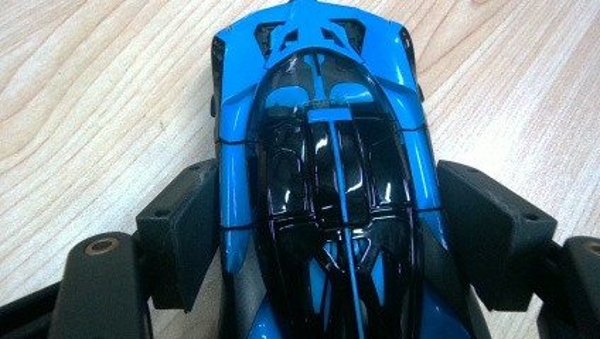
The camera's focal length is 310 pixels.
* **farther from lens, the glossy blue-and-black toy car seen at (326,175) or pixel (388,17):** Pixel (388,17)
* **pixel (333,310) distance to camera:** 69 millimetres
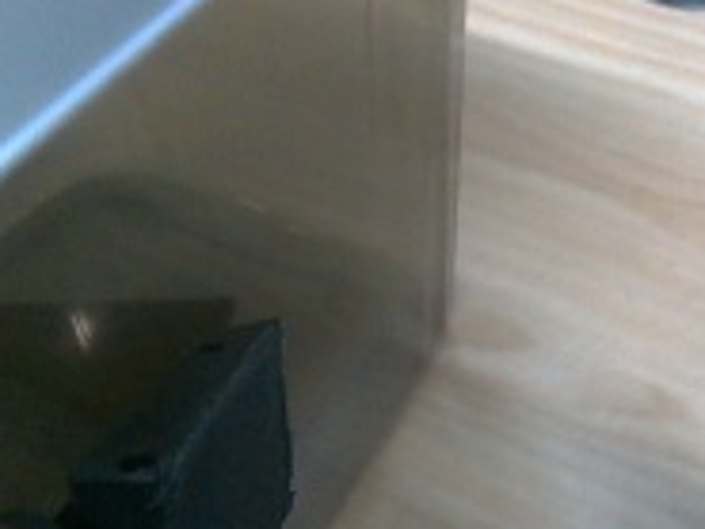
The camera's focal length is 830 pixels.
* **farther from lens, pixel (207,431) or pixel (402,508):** Pixel (402,508)
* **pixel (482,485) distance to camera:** 161 millimetres
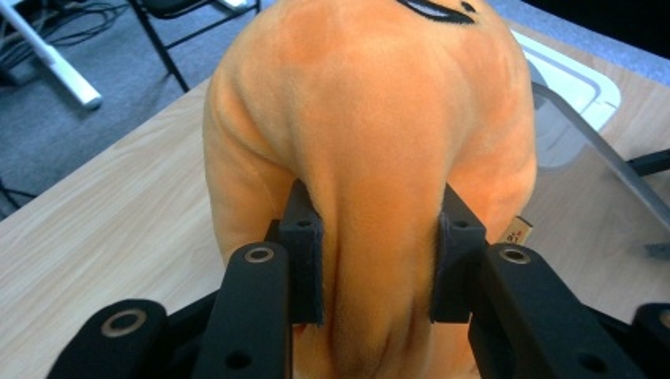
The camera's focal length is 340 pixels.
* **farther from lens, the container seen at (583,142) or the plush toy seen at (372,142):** The container
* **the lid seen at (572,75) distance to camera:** 406 millimetres
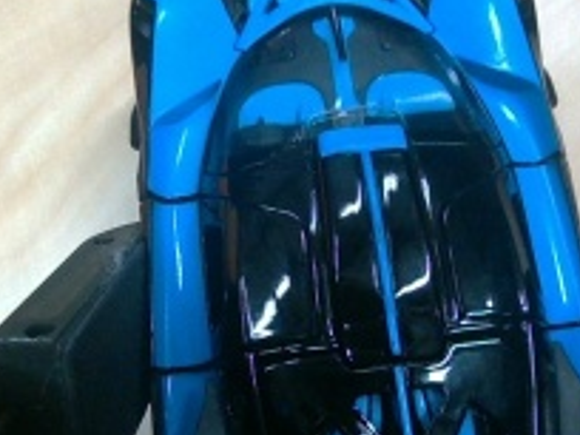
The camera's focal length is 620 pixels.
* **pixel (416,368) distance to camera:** 71 millimetres
